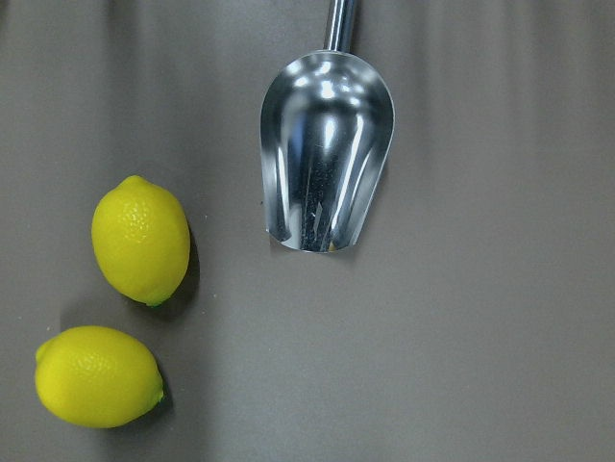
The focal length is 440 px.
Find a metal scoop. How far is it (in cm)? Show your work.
Pixel: (328, 115)
Endpoints: (327, 28), (327, 251)
Apparent size = 251 - 28 = 223 px
Actual size ~ 16.6 cm
Depth = focal length * actual size / apparent size = 440 * 16.6 / 223 = 32.8 cm
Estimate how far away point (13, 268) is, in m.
0.36
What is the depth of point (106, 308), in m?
0.36
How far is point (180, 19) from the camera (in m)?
0.36
